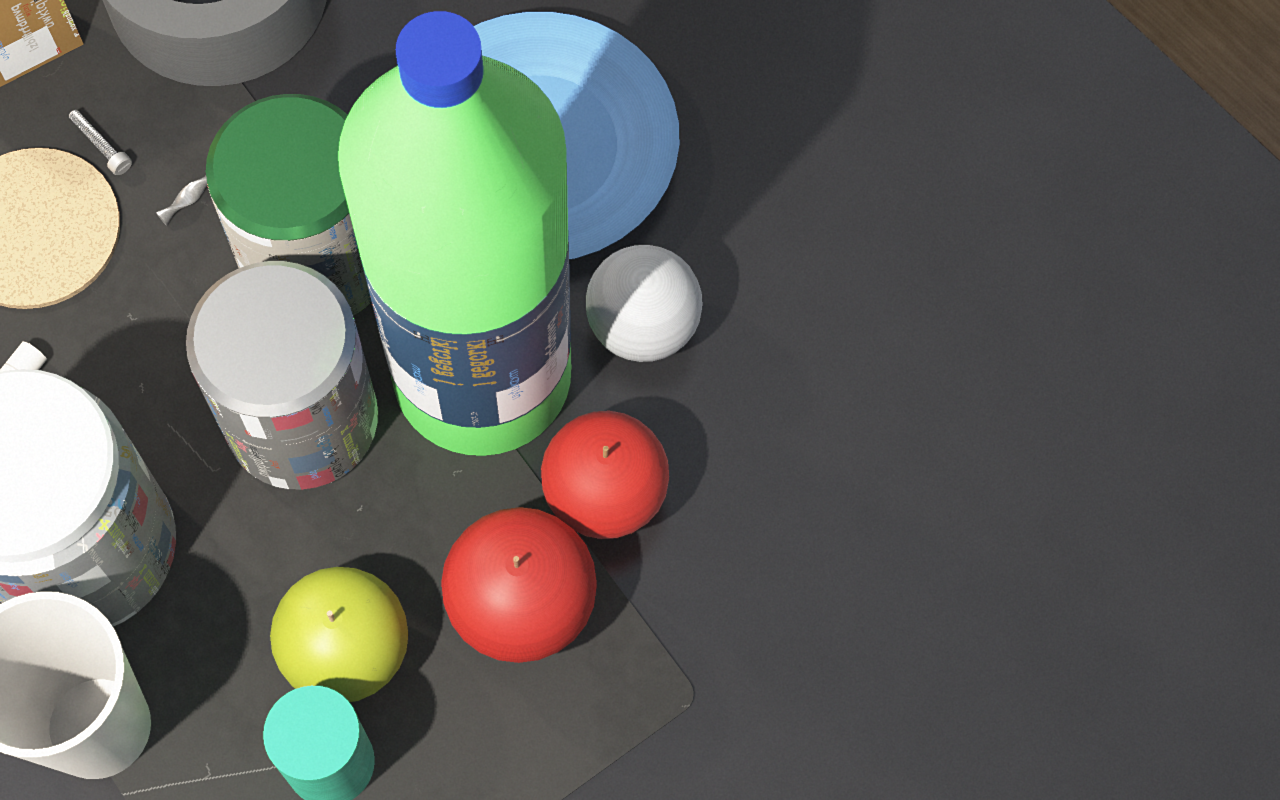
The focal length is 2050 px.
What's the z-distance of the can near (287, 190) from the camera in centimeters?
92.1 cm
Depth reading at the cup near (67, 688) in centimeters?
94.3 cm
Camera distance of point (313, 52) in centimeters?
107.2 cm
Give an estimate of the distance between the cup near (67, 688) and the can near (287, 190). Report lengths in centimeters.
25.1 cm
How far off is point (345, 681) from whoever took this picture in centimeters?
90.9 cm
